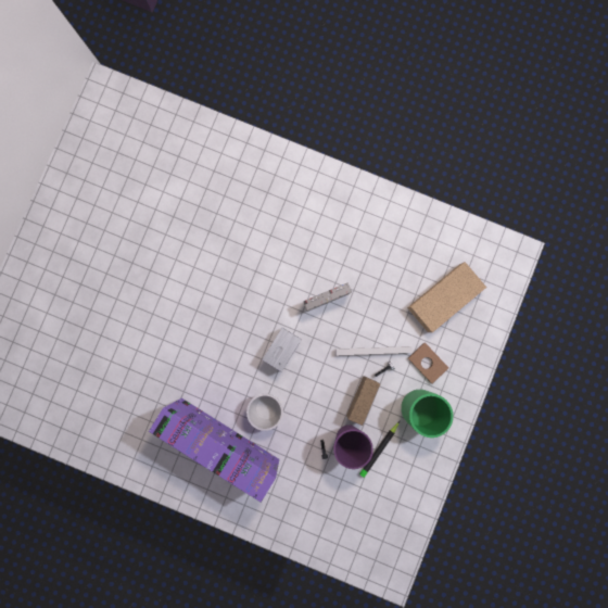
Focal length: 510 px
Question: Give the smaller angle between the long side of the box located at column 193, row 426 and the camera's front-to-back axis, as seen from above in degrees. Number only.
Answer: 57

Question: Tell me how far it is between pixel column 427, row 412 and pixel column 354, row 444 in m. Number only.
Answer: 0.160

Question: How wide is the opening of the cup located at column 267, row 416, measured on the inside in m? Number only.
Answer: 0.063

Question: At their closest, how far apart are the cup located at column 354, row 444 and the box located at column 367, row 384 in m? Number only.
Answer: 0.008

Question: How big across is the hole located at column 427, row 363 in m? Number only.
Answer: 0.024

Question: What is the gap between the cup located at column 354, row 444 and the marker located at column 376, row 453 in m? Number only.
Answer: 0.031

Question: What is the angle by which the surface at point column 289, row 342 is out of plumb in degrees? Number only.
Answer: 90

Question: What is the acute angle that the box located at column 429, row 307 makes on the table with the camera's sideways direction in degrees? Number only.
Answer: 39

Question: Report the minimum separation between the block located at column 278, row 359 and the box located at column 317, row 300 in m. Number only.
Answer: 0.053

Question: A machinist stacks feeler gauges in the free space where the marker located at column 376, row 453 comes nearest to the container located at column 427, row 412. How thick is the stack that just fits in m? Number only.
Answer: 0.009

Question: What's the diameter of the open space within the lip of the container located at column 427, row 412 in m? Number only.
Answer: 0.072

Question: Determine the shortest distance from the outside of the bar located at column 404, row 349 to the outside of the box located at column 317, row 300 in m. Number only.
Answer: 0.092

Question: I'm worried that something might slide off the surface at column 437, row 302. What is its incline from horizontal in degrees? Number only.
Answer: 0

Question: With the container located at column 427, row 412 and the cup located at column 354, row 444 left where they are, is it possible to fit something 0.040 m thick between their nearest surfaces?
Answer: yes

